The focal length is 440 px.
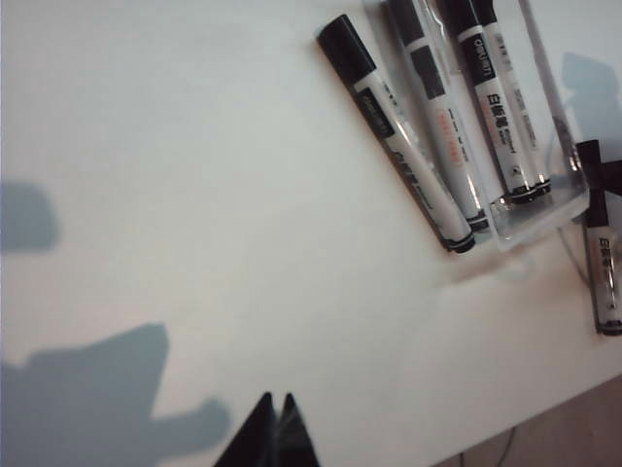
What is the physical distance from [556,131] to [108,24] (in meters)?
0.274

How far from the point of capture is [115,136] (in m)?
0.178

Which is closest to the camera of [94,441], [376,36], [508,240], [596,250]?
[94,441]

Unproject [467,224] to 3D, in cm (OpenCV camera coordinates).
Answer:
(8.4, -0.6, 25.0)

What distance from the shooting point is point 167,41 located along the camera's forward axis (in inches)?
7.58

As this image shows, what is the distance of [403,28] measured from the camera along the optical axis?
24.7 cm

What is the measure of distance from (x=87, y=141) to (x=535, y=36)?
11.23 inches

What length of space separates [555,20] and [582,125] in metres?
0.085

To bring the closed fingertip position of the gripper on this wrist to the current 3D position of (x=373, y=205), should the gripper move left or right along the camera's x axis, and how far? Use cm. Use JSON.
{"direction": "right", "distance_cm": 3.9}

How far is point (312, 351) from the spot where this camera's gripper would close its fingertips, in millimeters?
119

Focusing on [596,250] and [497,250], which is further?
[596,250]

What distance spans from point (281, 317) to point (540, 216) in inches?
7.45

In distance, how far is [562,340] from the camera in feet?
1.017

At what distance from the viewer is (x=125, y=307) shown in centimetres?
17.4

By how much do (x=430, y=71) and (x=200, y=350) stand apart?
18.8 centimetres

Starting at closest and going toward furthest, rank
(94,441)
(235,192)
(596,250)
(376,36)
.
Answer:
1. (94,441)
2. (235,192)
3. (376,36)
4. (596,250)

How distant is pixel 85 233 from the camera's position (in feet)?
0.556

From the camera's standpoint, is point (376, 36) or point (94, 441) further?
point (376, 36)

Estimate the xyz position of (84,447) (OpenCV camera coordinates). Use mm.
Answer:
(-86, 78, 162)

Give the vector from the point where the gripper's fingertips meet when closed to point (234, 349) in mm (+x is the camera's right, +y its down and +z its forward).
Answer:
(-28, 13, 99)

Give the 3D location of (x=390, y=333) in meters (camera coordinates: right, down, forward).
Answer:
(0.038, 0.053, 0.237)

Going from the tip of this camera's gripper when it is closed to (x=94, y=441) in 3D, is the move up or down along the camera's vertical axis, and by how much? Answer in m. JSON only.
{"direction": "down", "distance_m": 0.039}

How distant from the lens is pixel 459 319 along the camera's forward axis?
263mm

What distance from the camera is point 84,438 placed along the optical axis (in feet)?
0.534

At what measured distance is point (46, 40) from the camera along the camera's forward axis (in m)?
0.169

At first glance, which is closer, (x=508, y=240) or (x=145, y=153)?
(x=145, y=153)

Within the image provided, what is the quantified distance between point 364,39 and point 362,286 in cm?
13.8
